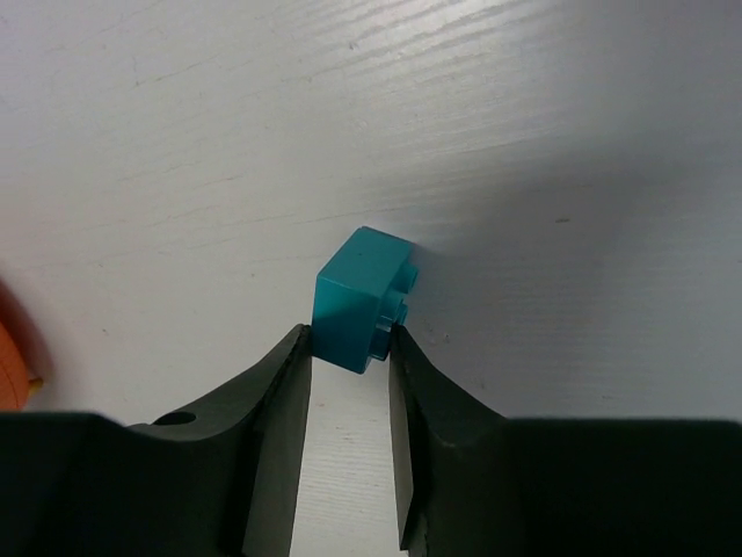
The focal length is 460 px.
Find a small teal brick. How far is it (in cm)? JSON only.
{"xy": [364, 283], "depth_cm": 12.4}
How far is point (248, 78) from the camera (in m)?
0.140
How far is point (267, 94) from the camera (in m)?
0.141
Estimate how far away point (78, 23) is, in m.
0.153
